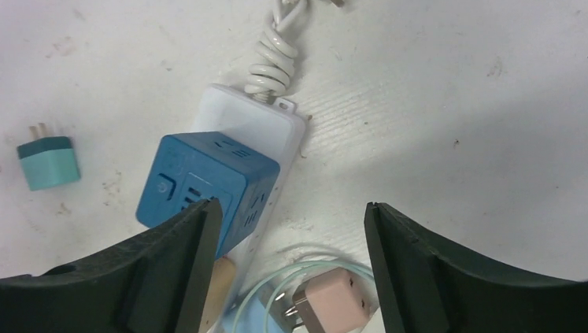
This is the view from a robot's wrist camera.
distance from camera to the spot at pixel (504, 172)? Roughly 227 mm.
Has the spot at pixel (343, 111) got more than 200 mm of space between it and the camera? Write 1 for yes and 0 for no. 1
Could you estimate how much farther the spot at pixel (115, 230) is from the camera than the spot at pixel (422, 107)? Roughly 91 mm.
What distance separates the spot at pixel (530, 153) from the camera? Roughly 221 mm.
